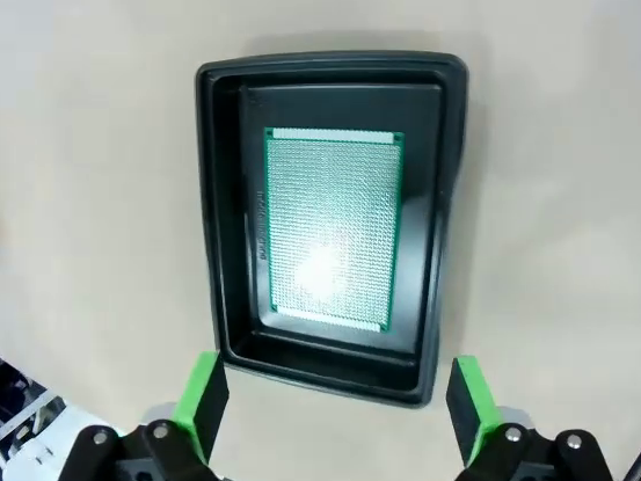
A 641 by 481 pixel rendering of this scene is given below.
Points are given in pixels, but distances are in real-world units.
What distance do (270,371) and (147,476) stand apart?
0.170 metres

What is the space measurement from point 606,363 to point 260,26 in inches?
11.37

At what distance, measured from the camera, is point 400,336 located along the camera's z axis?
0.809ft

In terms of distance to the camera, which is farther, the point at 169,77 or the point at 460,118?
the point at 169,77

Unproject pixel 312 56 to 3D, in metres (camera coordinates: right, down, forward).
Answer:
(-0.004, -0.087, 0.182)

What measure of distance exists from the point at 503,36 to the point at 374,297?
163 mm

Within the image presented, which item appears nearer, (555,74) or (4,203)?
(555,74)

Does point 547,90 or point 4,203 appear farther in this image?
point 4,203

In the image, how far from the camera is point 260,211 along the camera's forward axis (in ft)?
0.829

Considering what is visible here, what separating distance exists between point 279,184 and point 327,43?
0.086 metres

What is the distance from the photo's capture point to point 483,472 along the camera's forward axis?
3.03 inches

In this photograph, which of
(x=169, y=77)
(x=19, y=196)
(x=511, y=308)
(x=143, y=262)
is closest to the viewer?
(x=511, y=308)

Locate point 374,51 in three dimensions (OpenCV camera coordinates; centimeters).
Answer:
(2.4, -8.5, 17.3)

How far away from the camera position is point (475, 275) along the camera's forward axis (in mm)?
218

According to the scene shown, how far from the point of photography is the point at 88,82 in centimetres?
27.5

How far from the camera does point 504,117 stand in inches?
7.36

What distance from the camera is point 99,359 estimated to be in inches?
15.12

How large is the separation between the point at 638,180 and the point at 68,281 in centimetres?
46.3

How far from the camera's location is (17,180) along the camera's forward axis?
13.77 inches

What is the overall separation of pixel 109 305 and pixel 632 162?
407mm

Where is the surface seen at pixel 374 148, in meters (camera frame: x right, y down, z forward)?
(0.029, -0.049, 0.216)

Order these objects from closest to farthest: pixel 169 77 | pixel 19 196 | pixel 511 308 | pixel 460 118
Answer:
pixel 460 118 < pixel 511 308 < pixel 169 77 < pixel 19 196

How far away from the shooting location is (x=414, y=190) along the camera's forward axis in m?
0.216
